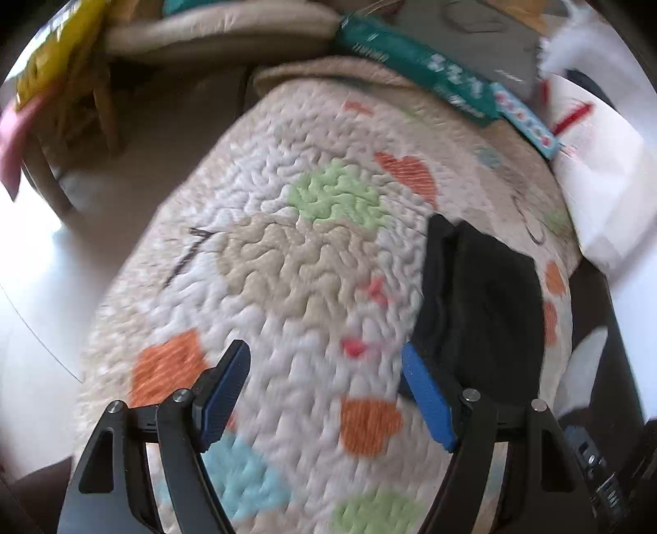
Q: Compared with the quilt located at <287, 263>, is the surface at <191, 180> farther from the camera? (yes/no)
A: Yes
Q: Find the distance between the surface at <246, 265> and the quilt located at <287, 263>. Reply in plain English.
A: The 3D distance between the surface at <246, 265> and the quilt located at <287, 263> comes to 0.032 m.
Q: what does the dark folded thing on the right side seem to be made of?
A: some kind of fabric
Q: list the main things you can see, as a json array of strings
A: ["quilted cover", "folded black cloth", "black gripper jaws", "green box", "tiled floor"]
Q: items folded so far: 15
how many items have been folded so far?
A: 15 items
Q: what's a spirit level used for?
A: it's used to check whether a surface is perfectly horizontal or vertical.
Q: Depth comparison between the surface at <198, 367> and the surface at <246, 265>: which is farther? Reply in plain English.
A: Depth comparison of the surface at <198, 367> and the surface at <246, 265>: the farther is the surface at <246, 265>.
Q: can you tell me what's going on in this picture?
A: a folded black cloth lies on a patterned quilted cover, with black gripper jaws reaching in from the bottom and assorted items around the edges.
